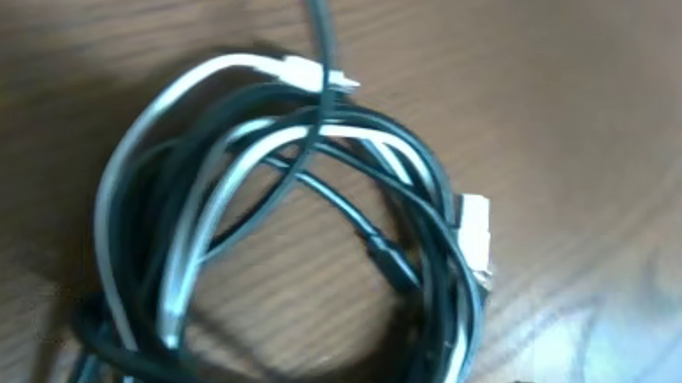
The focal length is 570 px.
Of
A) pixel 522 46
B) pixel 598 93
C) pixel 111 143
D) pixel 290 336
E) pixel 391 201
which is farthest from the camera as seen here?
pixel 598 93

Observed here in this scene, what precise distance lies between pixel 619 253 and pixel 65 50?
0.934 ft

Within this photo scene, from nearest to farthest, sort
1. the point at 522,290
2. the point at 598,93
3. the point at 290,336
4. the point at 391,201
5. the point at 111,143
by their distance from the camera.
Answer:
the point at 111,143 < the point at 290,336 < the point at 391,201 < the point at 522,290 < the point at 598,93

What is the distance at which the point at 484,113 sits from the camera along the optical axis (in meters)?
0.26

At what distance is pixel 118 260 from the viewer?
0.13 meters

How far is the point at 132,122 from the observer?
15.5 centimetres

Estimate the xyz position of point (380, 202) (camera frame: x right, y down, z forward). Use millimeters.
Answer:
(14, 4, 208)

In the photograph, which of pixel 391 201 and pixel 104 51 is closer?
pixel 104 51

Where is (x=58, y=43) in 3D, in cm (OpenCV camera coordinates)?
(-7.4, -3.9, 14.6)

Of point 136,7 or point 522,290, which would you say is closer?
point 136,7

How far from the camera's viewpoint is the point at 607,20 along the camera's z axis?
345 millimetres

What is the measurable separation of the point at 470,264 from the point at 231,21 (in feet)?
0.37

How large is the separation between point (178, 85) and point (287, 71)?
0.04m

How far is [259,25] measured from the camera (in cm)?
18.8

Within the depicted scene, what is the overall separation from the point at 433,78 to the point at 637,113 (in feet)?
0.58

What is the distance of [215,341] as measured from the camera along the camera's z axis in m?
0.16

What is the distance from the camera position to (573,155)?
29.8 centimetres

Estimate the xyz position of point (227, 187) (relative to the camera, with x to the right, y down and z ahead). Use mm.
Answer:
(-29, -1, 145)

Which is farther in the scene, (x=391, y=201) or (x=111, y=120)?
(x=391, y=201)

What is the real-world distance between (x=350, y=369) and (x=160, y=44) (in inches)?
4.67

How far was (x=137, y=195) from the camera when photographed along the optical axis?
14.1 centimetres

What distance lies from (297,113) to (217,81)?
29 mm

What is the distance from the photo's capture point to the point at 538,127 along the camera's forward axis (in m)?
0.28
